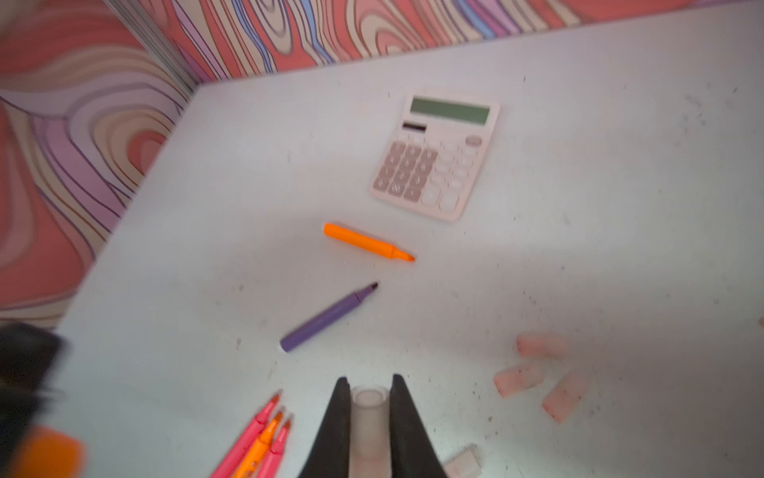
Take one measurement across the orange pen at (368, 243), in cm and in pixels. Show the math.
Real size ~ 11.8 cm
Edge pixels: (323, 227), (414, 260)
Size in pixels = sqrt((414 - 323)**2 + (260 - 227)**2) = 97 px
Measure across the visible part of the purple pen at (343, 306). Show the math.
Real size ~ 11.9 cm
Edge pixels: (281, 347), (378, 284)
Size in pixels = sqrt((378 - 281)**2 + (347 - 284)**2) = 116 px
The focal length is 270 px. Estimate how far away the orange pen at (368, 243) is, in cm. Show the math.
Depth = focal length * real size / size in pixels = 270 * 11.8 / 97 = 32.8 cm
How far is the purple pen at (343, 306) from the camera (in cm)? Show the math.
Depth = focal length * real size / size in pixels = 270 * 11.9 / 116 = 27.7 cm
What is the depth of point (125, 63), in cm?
51.7
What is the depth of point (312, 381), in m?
0.272
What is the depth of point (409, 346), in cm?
26.2
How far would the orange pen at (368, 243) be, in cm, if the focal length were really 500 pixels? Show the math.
Depth = focal length * real size / size in pixels = 500 * 11.8 / 97 = 60.8 cm
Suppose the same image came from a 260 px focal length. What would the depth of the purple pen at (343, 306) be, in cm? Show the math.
Depth = focal length * real size / size in pixels = 260 * 11.9 / 116 = 26.7 cm
